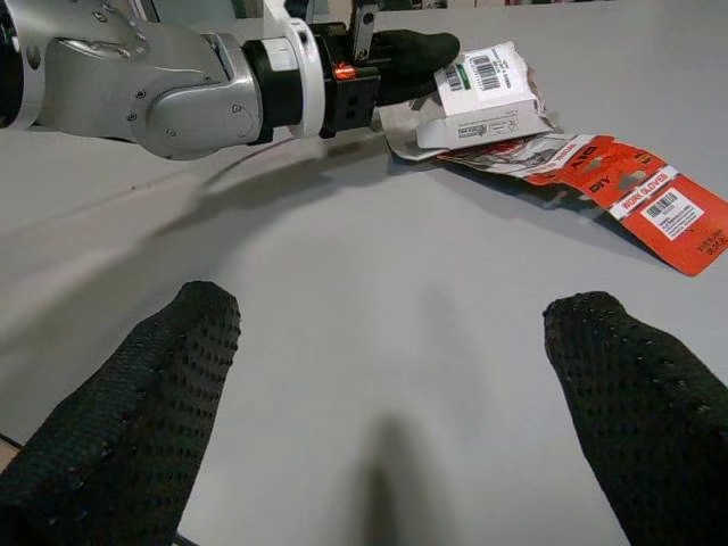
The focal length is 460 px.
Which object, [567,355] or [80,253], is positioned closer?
[567,355]

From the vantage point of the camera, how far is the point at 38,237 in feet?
0.959

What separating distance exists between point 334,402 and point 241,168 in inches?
8.63

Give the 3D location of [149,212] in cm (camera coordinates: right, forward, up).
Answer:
(-13.9, 30.0, 3.6)

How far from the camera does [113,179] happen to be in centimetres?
34.9

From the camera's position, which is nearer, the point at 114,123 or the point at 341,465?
the point at 341,465

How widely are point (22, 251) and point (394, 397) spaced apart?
25.3 centimetres

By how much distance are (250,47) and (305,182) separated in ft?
0.299

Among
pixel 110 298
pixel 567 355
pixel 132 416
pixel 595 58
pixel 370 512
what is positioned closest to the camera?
pixel 132 416

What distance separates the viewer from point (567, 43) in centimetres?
46.6

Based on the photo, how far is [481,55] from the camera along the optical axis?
0.965 ft

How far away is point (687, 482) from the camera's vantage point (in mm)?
60

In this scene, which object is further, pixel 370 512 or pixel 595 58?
pixel 595 58

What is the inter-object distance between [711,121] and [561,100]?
3.94 inches

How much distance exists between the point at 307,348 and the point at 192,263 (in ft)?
0.321

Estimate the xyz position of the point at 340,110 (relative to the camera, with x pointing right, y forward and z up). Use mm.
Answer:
(-12, 259, 88)

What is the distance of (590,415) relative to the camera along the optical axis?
8.2 cm

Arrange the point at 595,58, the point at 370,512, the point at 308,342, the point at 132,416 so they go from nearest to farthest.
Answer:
the point at 132,416 → the point at 370,512 → the point at 308,342 → the point at 595,58

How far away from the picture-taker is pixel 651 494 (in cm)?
6.7

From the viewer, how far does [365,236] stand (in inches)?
9.85

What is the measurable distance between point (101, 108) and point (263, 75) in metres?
0.078

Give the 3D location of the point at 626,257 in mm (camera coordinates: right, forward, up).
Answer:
(122, 210, 5)

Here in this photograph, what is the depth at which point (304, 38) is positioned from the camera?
24.2cm
